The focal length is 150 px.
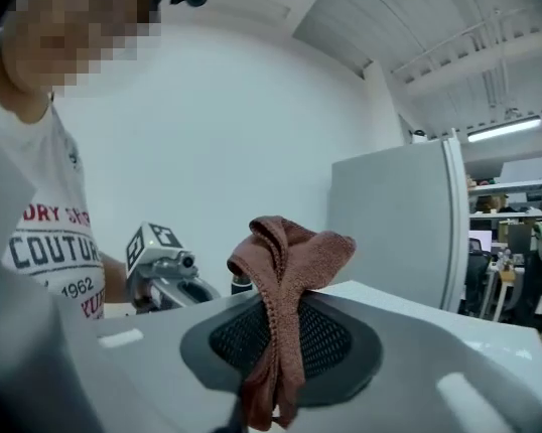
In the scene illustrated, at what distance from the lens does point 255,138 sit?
70.8 centimetres

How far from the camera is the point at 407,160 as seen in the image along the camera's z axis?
0.415 meters

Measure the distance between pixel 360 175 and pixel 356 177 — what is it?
2.1cm

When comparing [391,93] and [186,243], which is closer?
[186,243]

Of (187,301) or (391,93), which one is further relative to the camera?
(391,93)

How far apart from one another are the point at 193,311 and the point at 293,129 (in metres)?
0.913

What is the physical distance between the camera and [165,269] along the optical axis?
0.607 ft

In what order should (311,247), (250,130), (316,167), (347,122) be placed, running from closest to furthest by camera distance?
(311,247)
(250,130)
(316,167)
(347,122)

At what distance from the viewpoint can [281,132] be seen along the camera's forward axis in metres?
0.758

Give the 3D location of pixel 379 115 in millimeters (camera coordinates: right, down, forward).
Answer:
(943, -915, 1003)

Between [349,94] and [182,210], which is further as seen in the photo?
[349,94]

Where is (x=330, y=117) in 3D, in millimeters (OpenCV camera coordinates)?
(399, -690, 887)

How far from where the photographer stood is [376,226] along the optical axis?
51.5 centimetres

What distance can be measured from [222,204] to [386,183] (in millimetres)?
686

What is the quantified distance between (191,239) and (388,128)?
5.168 feet

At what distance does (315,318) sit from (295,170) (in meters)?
0.776

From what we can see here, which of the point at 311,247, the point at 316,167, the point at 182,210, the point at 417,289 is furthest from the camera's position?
the point at 316,167

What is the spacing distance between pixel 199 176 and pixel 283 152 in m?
0.427

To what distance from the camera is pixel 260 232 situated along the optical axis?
0.113 metres

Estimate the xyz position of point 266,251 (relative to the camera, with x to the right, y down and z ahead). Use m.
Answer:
(-0.003, 0.023, 0.102)

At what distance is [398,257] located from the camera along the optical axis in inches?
16.87

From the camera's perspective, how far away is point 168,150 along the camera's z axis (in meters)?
0.572

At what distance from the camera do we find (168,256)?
0.655ft
